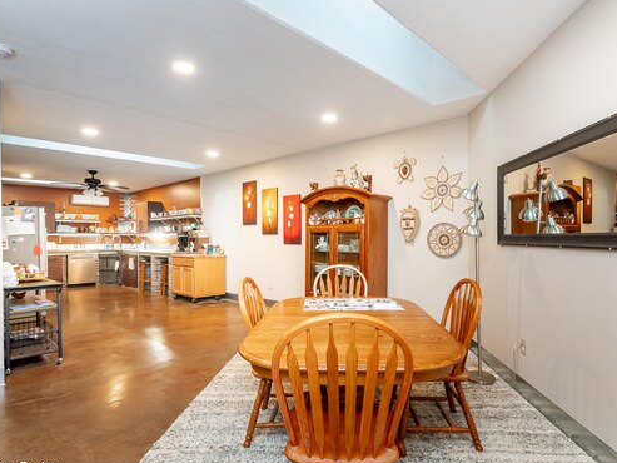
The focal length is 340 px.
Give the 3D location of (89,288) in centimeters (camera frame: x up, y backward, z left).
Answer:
(-134, -823, 513)

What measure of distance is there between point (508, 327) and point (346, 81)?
2.50 meters

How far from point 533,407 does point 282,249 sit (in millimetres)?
4083

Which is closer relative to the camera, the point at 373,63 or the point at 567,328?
the point at 567,328

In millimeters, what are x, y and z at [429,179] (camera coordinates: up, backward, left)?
(622, -3984, -1465)

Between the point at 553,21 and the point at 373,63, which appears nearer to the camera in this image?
the point at 553,21

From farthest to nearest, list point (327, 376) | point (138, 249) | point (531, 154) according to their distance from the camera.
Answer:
point (138, 249) → point (531, 154) → point (327, 376)

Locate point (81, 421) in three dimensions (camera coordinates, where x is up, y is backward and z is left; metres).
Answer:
(-1.25, -2.30, 1.48)

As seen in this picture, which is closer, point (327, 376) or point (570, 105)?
point (327, 376)

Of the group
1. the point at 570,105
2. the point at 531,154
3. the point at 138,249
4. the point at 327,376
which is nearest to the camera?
the point at 327,376

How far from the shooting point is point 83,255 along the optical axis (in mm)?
8392

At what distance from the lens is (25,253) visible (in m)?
4.69

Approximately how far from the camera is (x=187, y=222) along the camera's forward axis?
25.5 ft

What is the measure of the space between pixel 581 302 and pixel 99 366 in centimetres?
390

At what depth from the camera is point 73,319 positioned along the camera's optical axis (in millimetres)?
5083

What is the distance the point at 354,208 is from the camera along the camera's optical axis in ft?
14.3

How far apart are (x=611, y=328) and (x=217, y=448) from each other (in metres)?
2.22

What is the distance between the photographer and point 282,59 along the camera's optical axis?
2535mm

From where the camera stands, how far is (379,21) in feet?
9.05

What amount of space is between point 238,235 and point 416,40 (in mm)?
4490

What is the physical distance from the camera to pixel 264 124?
4038mm

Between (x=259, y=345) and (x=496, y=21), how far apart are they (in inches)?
93.7

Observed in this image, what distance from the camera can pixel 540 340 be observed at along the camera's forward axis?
91.6 inches
